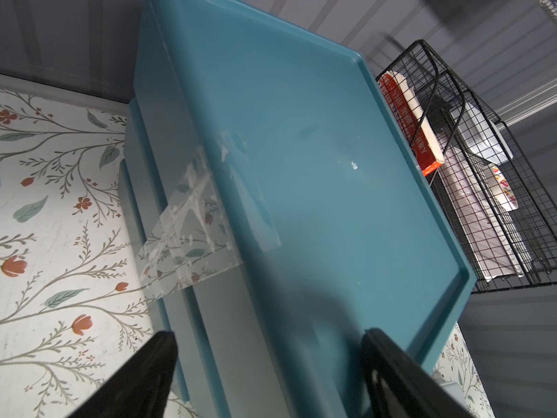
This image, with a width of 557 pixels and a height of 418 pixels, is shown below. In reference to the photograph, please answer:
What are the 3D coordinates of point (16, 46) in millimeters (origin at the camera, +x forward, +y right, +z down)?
(227, -274, -159)

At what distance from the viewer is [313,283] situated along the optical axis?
0.301ft

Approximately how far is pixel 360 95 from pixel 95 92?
0.326m

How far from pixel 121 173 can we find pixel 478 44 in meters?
0.552

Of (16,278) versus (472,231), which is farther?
(472,231)

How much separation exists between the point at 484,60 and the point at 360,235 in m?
0.512

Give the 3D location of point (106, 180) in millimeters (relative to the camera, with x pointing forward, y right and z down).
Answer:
(255, -197, -31)

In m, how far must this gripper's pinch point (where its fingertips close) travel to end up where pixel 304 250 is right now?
0.038

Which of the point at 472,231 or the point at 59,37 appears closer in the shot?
the point at 59,37

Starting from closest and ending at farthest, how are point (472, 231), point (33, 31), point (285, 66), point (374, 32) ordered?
point (285, 66) → point (33, 31) → point (374, 32) → point (472, 231)

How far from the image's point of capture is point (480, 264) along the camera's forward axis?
41.2 centimetres

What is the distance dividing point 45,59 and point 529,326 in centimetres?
98.0

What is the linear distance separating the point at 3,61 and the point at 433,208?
0.446 metres

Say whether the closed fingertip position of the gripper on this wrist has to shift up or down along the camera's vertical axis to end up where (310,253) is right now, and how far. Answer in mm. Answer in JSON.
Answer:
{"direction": "up", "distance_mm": 33}

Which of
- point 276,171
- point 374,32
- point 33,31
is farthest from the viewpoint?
point 374,32

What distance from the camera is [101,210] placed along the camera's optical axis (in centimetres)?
24.3

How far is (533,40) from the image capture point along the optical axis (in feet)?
1.369

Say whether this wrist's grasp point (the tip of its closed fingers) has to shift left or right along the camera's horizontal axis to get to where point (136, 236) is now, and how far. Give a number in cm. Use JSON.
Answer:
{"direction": "left", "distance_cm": 13.3}

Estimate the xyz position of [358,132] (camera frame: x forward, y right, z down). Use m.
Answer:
(0.167, 0.056, -0.050)

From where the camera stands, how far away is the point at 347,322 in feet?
0.309

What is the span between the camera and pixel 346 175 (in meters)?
0.140

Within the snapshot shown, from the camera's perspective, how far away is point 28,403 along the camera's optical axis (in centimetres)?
17.1

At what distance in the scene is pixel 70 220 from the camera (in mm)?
224

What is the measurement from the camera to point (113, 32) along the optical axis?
0.241 meters

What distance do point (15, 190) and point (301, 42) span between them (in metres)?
0.286

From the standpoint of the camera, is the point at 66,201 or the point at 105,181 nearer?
the point at 66,201

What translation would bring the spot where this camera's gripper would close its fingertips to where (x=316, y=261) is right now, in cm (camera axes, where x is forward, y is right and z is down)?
(0.3, 2.1, -3.0)
